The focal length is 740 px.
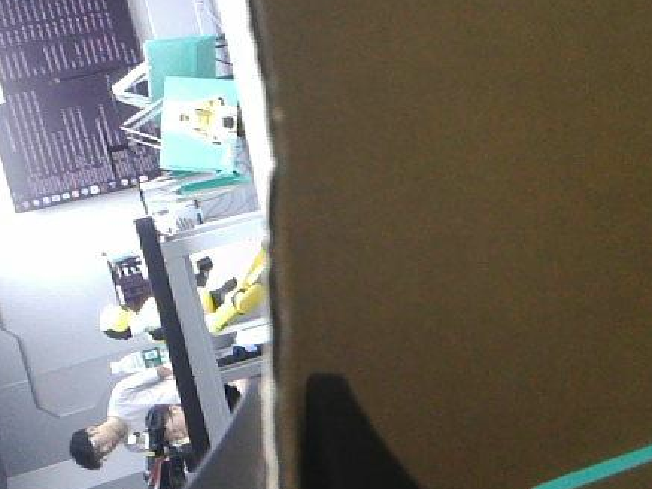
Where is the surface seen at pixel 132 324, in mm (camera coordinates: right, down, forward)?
(-837, 345, 3156)

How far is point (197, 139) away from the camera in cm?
262.5

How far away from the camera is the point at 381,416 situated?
0.184 meters

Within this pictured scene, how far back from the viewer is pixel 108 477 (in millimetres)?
5430

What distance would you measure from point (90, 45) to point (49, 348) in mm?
2155

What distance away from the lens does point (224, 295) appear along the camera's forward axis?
3428 mm

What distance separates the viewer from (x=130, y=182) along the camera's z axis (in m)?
5.149

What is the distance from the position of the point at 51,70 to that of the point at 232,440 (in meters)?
5.259

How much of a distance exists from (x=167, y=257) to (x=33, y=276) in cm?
376.0

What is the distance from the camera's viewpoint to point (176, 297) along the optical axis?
1.769 m

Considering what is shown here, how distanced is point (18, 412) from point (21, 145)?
6.315 ft

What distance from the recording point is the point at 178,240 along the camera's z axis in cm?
180.1

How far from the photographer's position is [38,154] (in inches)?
195.99

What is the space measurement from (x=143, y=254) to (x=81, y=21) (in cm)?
368.4

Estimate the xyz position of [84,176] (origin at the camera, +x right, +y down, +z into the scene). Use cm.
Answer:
(-168.6, -47.5, 508.2)

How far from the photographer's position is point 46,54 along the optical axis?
4.848 m

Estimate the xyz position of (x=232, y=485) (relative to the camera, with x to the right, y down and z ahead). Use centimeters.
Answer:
(-1.1, 2.7, 8.3)

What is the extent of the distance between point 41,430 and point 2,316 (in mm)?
900
